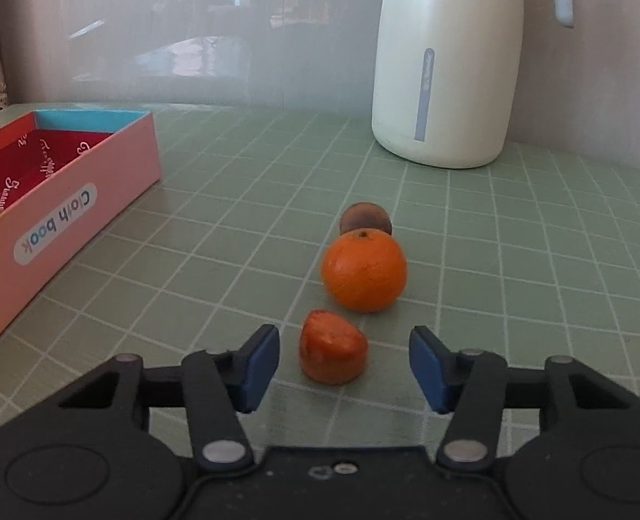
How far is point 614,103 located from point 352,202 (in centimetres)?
33.5

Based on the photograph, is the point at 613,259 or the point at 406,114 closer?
the point at 613,259

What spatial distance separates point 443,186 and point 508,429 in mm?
206

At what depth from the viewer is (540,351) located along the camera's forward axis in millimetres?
178

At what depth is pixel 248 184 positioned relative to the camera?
307mm

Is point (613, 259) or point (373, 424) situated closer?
point (373, 424)

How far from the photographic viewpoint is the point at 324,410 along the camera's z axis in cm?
16.0

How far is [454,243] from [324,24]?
310mm

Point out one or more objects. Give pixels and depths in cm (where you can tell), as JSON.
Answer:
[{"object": "white jug", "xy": [458, 24], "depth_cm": 26.0}, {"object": "brown fruit", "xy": [365, 219]}, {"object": "red-lined box", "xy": [59, 216], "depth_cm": 21.4}, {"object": "green grid table", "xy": [575, 277], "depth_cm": 22.1}, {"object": "small orange-red fruit", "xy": [332, 347], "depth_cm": 15.8}]

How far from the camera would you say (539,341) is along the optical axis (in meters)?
0.18

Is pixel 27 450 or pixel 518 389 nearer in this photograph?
pixel 27 450

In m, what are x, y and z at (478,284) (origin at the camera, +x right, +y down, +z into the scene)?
(0.088, 0.014, 0.218)

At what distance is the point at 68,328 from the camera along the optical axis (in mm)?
188

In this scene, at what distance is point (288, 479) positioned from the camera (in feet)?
0.18

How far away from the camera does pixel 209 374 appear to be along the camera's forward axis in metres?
0.09

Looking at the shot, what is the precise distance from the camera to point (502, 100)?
29.9cm

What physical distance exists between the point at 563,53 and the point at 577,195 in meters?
0.17

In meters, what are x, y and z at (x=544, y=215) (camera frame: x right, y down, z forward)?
(0.169, -0.032, 0.275)
